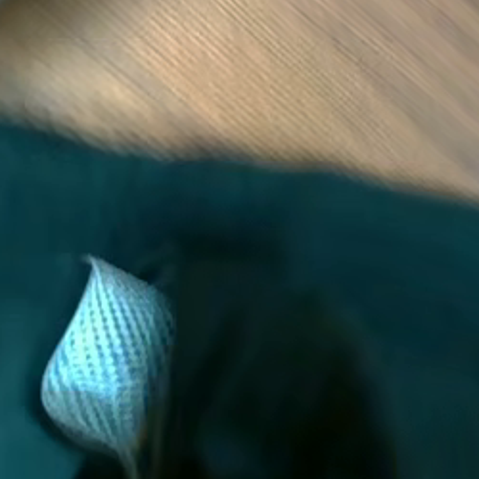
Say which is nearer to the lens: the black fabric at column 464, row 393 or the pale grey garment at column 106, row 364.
It looks like the pale grey garment is nearer.

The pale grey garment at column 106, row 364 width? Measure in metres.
Something like 0.03 metres.

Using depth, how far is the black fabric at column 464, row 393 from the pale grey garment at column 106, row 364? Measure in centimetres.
About 14 centimetres, straight-line.

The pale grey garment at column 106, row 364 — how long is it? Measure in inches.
around 2 inches

